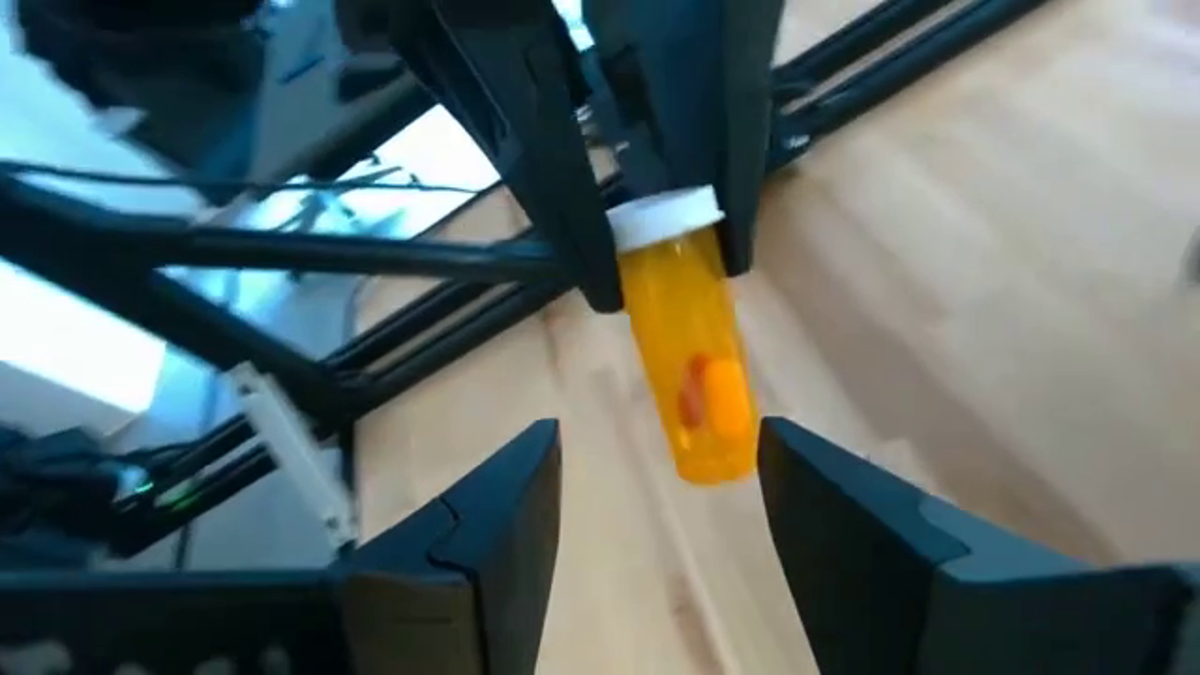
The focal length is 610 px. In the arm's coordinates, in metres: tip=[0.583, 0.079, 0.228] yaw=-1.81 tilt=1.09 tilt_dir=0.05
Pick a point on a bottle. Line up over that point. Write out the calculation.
Bottle: pixel (685, 357)
Going straight down, the gripper lands at: (715, 487)
Gap right in the picture ≈ 0.002 m
Gap up in the picture ≈ 0.020 m
Picture right, in the arm's axes = (cos(yaw), sin(yaw)) = (cos(-1.81), sin(-1.81)) = (-0.237, -0.972)
Picture up, in the arm's axes = (-sin(yaw), cos(yaw)) = (0.972, -0.237)
Move = gap right × picture right + gap up × picture up = 0.002 × (-0.237, -0.972) + 0.020 × (0.972, -0.237) = (0.019, -0.007) m
Goal = tip + move = (0.583, 0.079) + (0.019, -0.007) = (0.602, 0.072) m
Distance to move = √(0.019² + (-0.007)²) = 0.02025 m
Lined up to begin with (within 0.02 m)? 0.02025 ≥ 0.02, so no
